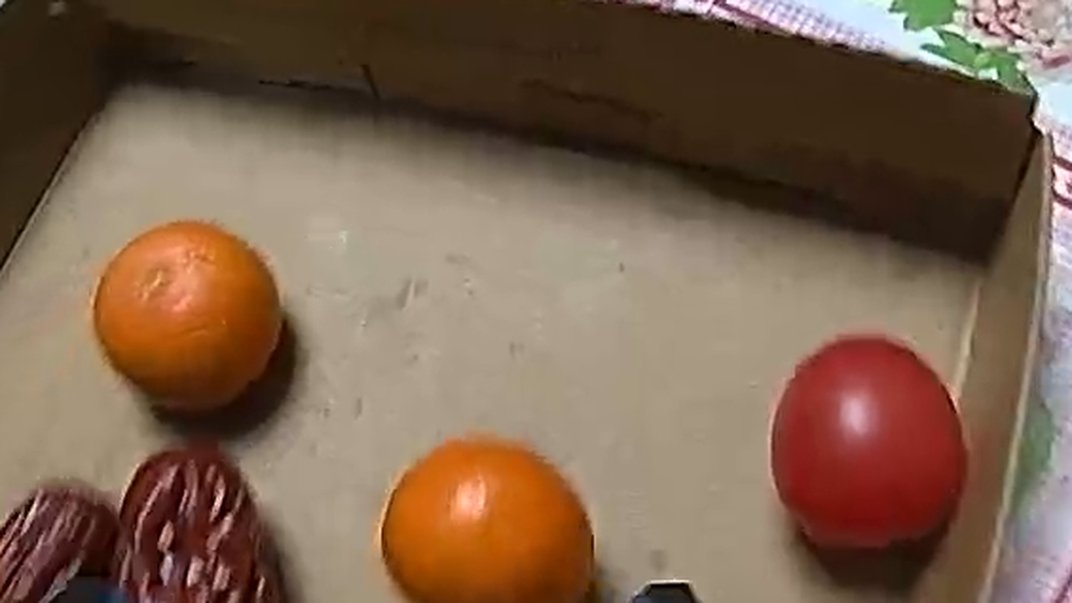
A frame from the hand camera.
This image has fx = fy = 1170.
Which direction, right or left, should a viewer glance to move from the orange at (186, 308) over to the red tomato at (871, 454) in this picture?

right

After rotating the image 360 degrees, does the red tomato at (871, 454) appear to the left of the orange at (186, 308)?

no

